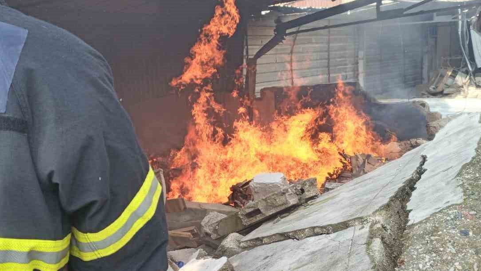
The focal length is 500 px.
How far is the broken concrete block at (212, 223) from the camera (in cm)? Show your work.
Endpoints: (220, 212), (212, 238)
Actual size ≈ 31.0 cm
Size in pixels = √((220 - 212)² + (238 - 212)²) = 27 px
Distance = focal length × actual size / size in pixels = 500 × 31.0 / 27 = 574.1 cm
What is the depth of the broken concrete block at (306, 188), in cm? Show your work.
Endpoints: (294, 188), (316, 179)
Actual size ≈ 26.4 cm
Size in pixels = √((316 - 294)² + (188 - 179)²) = 24 px
Distance = focal length × actual size / size in pixels = 500 × 26.4 / 24 = 550.0 cm
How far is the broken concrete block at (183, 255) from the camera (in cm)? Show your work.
Endpoints: (167, 253), (198, 248)
Actual size ≈ 33.2 cm
Size in pixels = √((198 - 167)² + (253 - 248)²) = 31 px
Distance = focal length × actual size / size in pixels = 500 × 33.2 / 31 = 535.5 cm
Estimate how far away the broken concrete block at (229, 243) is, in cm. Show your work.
Endpoints: (215, 250), (242, 250)
Actual size ≈ 24.7 cm
Size in pixels = 242 - 215 = 27 px
Distance = focal length × actual size / size in pixels = 500 × 24.7 / 27 = 457.4 cm
